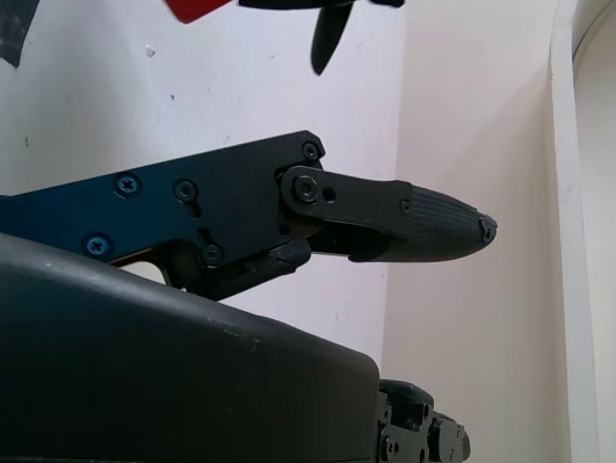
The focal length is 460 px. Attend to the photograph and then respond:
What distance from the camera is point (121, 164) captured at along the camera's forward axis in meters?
0.241

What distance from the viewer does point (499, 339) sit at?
0.794 m

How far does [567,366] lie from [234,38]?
68.0 cm

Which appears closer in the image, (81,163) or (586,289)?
(81,163)

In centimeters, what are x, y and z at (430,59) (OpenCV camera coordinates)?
(24.8, -34.6, 91.2)

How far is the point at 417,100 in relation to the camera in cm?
89.9

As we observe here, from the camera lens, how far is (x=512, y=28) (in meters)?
0.912

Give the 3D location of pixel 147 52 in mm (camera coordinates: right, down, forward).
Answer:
(-87, -98, 259)

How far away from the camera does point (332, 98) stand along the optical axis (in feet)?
1.697

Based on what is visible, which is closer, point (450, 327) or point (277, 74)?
point (277, 74)

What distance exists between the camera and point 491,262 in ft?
2.707

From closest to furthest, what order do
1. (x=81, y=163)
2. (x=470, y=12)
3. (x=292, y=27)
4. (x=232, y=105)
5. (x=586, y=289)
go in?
1. (x=81, y=163)
2. (x=232, y=105)
3. (x=292, y=27)
4. (x=586, y=289)
5. (x=470, y=12)

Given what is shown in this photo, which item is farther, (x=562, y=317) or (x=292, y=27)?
(x=562, y=317)

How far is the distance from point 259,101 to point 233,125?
0.045 metres

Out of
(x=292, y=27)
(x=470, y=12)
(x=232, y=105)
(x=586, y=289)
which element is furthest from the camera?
(x=470, y=12)

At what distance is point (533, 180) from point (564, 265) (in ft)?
0.653

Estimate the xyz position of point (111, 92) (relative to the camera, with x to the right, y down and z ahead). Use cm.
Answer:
(-9.8, -6.9, 23.7)

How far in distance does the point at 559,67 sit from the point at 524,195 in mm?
239

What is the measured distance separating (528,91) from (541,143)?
0.110 meters

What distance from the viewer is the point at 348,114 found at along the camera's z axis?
0.567 metres

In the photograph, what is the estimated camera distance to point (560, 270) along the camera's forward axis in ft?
2.396

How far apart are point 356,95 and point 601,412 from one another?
2.240 ft

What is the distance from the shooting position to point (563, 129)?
2.562ft
